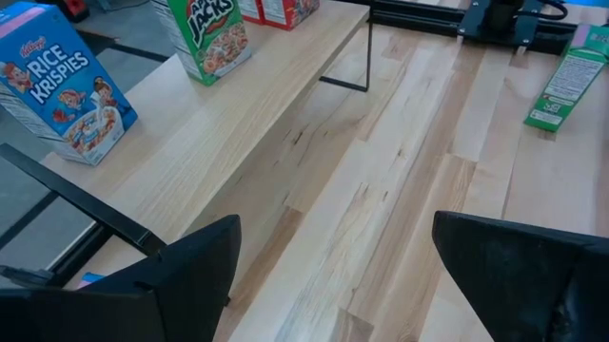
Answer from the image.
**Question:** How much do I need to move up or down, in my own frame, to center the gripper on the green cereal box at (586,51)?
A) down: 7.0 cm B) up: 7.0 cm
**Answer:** B

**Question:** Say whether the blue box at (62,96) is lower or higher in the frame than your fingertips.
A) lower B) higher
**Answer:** B

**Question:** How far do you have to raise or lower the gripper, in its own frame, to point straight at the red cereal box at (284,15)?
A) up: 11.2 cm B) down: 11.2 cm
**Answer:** A

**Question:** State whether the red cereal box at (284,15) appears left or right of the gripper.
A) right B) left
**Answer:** B

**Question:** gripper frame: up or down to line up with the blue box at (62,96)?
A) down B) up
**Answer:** B

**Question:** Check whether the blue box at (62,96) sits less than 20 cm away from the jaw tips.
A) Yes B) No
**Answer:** B

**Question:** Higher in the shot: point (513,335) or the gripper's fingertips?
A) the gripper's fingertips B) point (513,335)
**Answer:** A

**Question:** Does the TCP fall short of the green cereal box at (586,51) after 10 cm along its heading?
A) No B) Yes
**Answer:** B

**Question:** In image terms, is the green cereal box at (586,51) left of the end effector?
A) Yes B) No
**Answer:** B

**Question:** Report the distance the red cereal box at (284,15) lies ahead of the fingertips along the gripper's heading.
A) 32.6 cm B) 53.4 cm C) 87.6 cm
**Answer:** A

